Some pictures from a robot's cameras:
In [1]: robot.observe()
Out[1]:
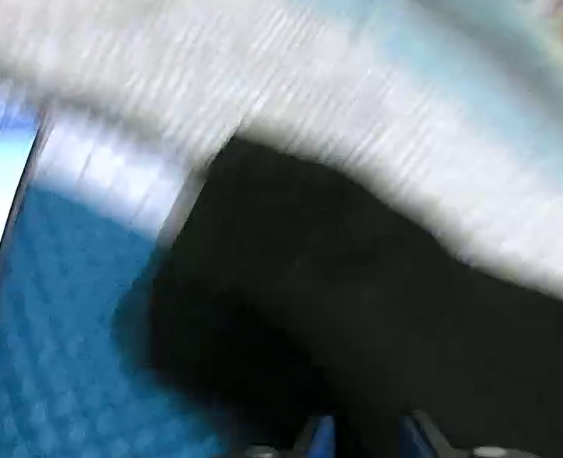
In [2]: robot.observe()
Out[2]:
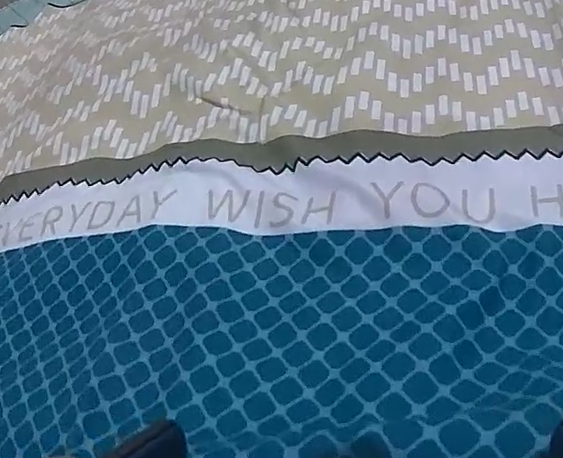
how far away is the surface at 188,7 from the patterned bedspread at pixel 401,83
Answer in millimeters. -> Approx. 205 mm
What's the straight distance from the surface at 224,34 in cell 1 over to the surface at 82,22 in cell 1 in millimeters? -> Approx. 100 mm
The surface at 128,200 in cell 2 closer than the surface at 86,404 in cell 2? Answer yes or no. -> No
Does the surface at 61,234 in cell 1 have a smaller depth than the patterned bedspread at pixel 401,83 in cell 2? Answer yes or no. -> Yes
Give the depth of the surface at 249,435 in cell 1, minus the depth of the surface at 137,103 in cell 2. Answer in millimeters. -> -113 mm
